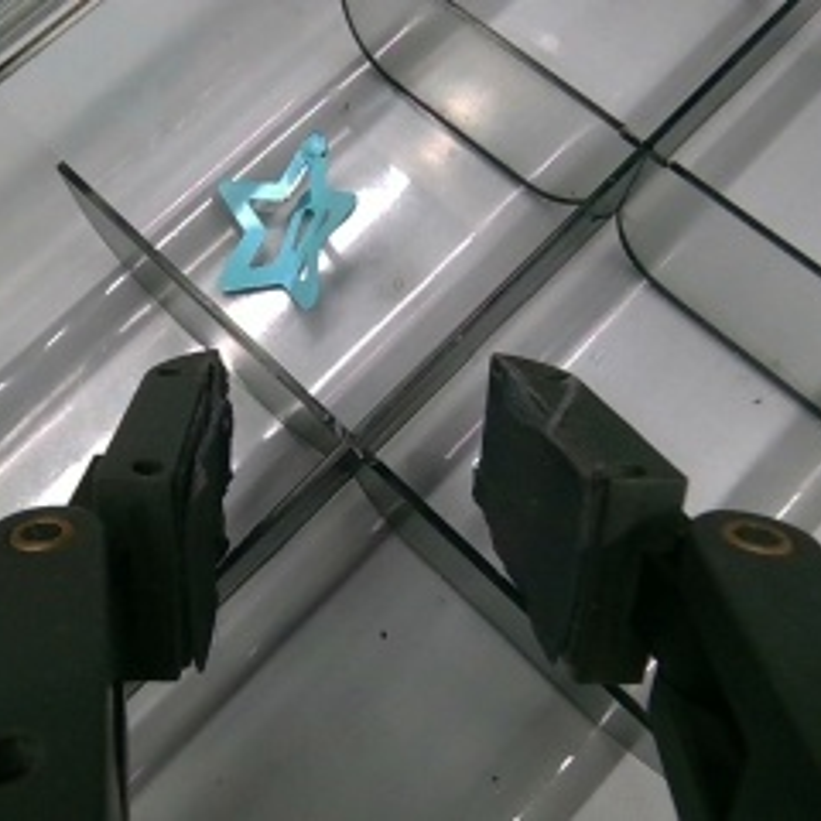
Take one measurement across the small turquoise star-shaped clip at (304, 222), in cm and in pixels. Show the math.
Real size ≈ 1.8 cm
Edge pixels: (238, 224), (344, 221)
Size in the image = √((344 − 238)² + (224 − 221)²) = 106 px
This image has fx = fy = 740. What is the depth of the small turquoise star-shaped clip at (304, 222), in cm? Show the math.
Distance from the camera = focal length × real size / size in the image = 740 × 1.8 / 106 = 12.6 cm
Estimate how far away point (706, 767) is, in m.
0.05
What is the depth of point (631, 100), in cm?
13.3
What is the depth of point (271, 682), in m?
0.11
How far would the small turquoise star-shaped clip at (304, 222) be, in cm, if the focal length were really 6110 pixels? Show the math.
Distance from the camera = focal length × real size / size in the image = 6110 × 1.8 / 106 = 103.8 cm
